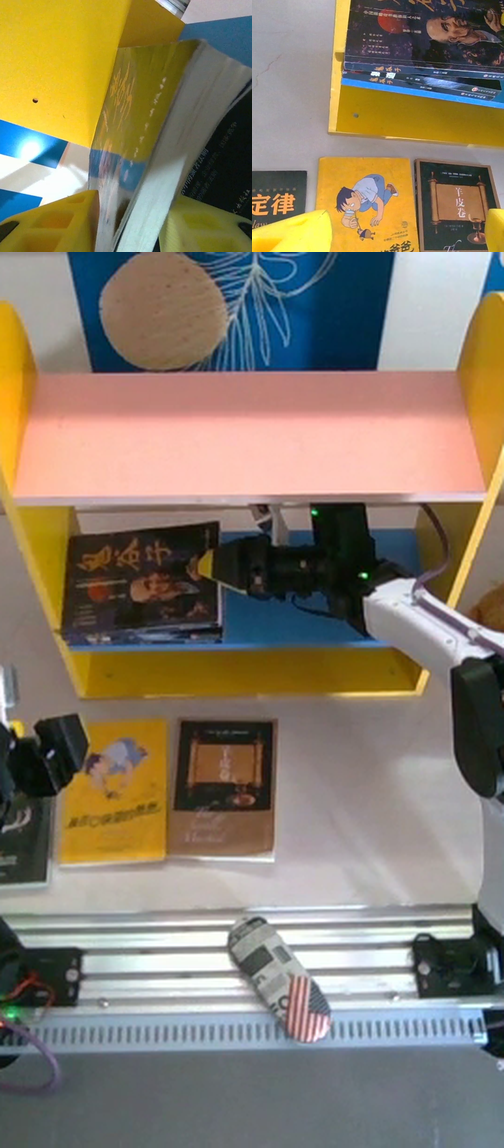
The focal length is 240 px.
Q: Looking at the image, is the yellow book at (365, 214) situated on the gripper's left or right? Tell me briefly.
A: For alignment with the yellow book at (365, 214), the direction of travel is left.
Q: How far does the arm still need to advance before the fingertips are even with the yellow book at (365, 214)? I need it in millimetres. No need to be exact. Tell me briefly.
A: The axial distance from the jaws to the yellow book at (365, 214) is 183 mm.
